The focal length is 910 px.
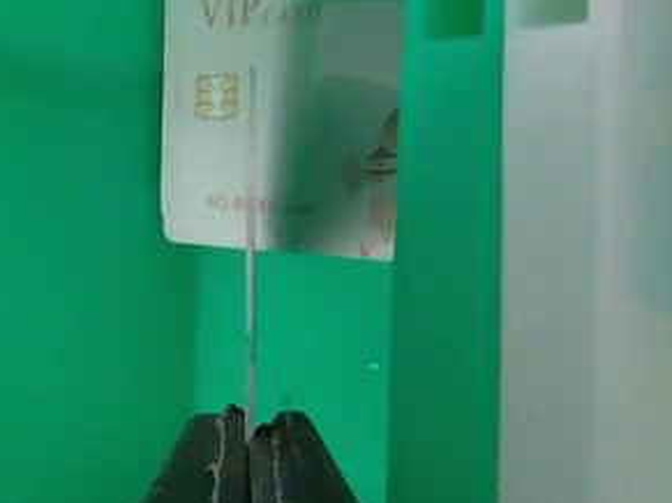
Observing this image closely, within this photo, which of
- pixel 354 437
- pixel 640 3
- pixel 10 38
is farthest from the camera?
pixel 354 437

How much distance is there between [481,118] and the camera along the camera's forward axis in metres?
0.081

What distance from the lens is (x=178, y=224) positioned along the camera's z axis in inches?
7.45

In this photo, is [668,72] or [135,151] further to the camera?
[135,151]

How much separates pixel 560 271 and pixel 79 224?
0.123m

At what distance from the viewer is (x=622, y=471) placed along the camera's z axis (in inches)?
3.13

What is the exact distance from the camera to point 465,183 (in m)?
0.082

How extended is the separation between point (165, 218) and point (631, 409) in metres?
0.128

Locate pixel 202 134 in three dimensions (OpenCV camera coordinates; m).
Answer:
(-0.027, -0.024, 0.183)

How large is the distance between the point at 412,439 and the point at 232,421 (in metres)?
0.018

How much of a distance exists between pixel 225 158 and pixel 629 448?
115 millimetres

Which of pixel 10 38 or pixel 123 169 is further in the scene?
pixel 123 169

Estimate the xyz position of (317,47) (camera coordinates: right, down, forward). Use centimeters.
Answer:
(-0.3, -3.7, 16.4)

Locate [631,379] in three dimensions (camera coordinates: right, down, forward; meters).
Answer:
(0.024, 0.010, 0.080)

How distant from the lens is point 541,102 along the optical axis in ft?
0.255

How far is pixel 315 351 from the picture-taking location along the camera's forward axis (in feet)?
0.616

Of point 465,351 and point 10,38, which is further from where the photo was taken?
point 10,38

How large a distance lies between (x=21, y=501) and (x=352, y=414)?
6.6 centimetres

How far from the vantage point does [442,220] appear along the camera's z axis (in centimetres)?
8.4

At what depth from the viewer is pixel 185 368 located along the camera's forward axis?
20.6 centimetres

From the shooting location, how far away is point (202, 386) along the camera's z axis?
0.208 meters

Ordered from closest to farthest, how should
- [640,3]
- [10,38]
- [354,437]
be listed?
[640,3]
[10,38]
[354,437]

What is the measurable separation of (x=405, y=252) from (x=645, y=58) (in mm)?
27
